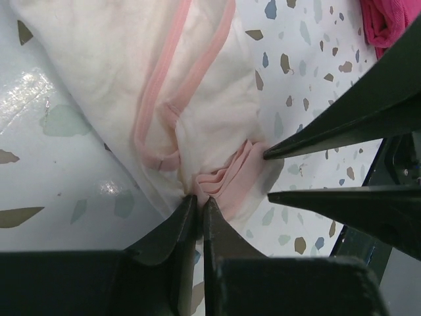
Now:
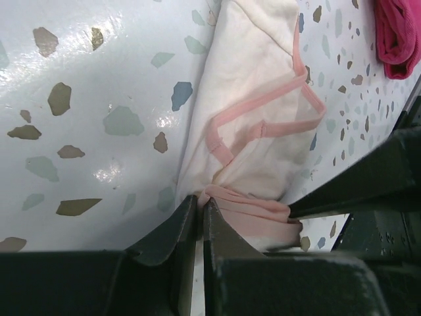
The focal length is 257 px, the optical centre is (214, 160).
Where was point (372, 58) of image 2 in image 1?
[361, 43]
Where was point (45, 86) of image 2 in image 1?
out of view
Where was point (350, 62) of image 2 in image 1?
[336, 49]
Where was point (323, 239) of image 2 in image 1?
[321, 239]
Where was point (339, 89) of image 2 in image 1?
[325, 78]
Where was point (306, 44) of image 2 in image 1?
[281, 31]
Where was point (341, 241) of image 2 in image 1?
[342, 240]
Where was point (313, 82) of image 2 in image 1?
[293, 71]
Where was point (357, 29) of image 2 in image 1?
[340, 13]
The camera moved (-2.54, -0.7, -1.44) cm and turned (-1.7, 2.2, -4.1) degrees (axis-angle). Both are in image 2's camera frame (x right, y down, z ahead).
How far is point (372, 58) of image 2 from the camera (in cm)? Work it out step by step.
Same point in image 1: (361, 43)
Lens distortion: small
Without the rotation = (361, 43) rotated by (1.7, -2.2, 4.1) degrees = (358, 47)
Shift in x = 358 − 372 = -14 px
Pixels from centre = 358 − 214 = 144 px
Depth = (focal length × move right − pixels from centre × move ahead) ÷ shift = (257 × (-2.54) − 144 × (-1.44)) ÷ (-14) = (-652.78 − (-207.36)) ÷ (-14) = -445.42 ÷ (-14) = 31.8 cm
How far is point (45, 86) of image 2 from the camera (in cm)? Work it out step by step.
Same point in image 1: out of view, so can't triangulate
Depth by eye ≈ 10.4 cm
